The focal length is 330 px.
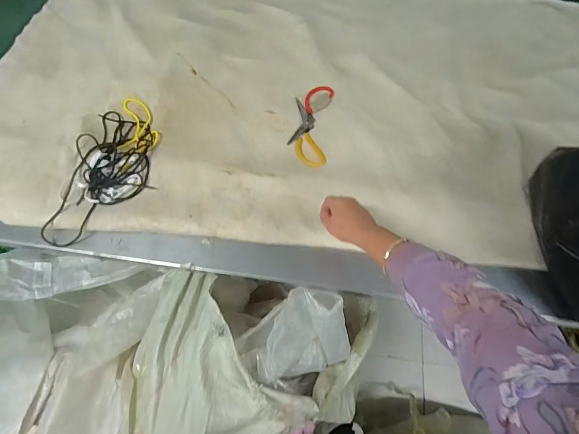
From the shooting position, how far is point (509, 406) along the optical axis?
0.861 ft

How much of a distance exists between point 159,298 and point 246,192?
1.317 feet

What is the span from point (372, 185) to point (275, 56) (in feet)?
1.517

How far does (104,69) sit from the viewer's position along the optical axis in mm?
876

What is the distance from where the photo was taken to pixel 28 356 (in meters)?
1.162

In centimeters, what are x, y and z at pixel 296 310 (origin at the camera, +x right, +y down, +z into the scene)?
(1.5, 19.6, 69.3)

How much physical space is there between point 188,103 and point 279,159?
11.14 inches

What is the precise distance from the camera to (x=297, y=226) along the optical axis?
0.695m

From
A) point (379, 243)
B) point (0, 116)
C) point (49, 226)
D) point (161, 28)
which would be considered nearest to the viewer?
point (379, 243)

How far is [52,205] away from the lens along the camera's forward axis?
2.278 feet

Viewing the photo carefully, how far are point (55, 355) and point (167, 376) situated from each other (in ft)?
2.365

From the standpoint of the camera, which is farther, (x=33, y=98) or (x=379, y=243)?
(x=33, y=98)

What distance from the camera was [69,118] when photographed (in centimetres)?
78.7

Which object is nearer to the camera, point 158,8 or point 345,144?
point 345,144

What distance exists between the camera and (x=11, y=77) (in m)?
0.864

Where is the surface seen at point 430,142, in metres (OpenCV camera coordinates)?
(0.351, -0.186, 0.825)

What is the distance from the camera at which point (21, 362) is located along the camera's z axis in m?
1.155

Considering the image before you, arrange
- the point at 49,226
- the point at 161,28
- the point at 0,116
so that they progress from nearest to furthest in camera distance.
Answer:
1. the point at 49,226
2. the point at 0,116
3. the point at 161,28

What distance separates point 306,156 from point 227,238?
0.912 ft

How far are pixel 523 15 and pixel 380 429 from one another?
4.355ft

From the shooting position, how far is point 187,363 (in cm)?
73.2

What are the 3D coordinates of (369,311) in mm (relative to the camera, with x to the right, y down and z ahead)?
(229, 271, 949)

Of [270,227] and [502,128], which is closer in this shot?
[270,227]
